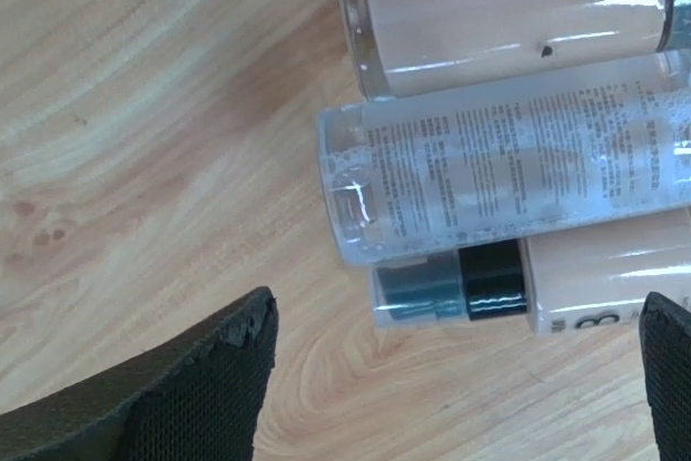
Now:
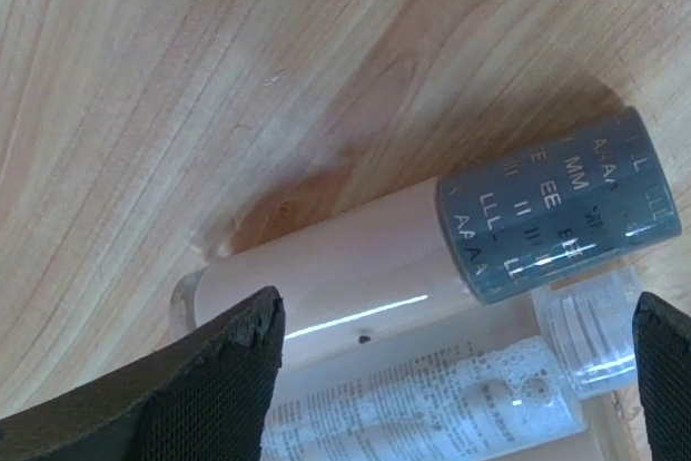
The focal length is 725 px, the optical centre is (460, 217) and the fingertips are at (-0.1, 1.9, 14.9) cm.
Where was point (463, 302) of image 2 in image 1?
[648, 38]
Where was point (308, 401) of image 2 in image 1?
[457, 118]
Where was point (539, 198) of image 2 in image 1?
out of view
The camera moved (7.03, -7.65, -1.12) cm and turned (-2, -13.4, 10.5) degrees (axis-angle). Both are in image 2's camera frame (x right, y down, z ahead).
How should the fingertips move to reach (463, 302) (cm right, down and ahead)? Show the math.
In image 1: (648, 38)
Lens distortion: small
Corrected for the turn = (648, 38) rotated by (2, 13.4, -10.5) degrees = (803, -58)
Disparity in y = -58 − 302 = -360 px
Pixels from centre = -58 − 217 = -275 px
Depth = (focal length × move down − pixels from centre × move ahead) / disparity = (725 × (-7.65) − (-275) × (-1.12)) / (-360) = (-5546.25 − 308) / (-360) = -5854.25 / (-360) = 16.3 cm
Right of the camera = (x − centre x) × depth / focal length = (463 − 460) × 16.3 / 725 = 0.1 cm
Down from the camera = (y − centre y) × depth / focal length = (302 − 217) × 16.3 / 725 = 1.9 cm
From the fingertips = (right, down, depth) − fingertips = (0.1, 1.9, 16.3) − (-0.1, 1.9, 14.9) = (0.2, 0.0, 1.4) cm
Would closing now pinch that exact spot? maybe
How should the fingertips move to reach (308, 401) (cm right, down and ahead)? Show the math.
In image 1: (457, 118)
Lens distortion: small
Corrected for the turn = (457, 118) rotated by (2, 13.4, -10.5) degrees = (608, 76)
Disparity in y = 76 − 401 = -325 px
Pixels from centre = 76 − 217 = -141 px
Depth = (focal length × move down − pixels from centre × move ahead) / disparity = (725 × (-7.65) − (-141) × (-1.12)) / (-325) = (-5546.25 − 157.92) / (-325) = -5704.17 / (-325) = 17.6 cm
Right of the camera = (x − centre x) × depth / focal length = (308 − 460) × 17.6 / 725 = -3.7 cm
Down from the camera = (y − centre y) × depth / focal length = (401 − 217) × 17.6 / 725 = 4.5 cm
From the fingertips = (right, down, depth) − fingertips = (-3.7, 4.5, 17.6) − (-0.1, 1.9, 14.9) = (-3.6, 2.6, 2.7) cm
Would closing now pinch that exact spot? no
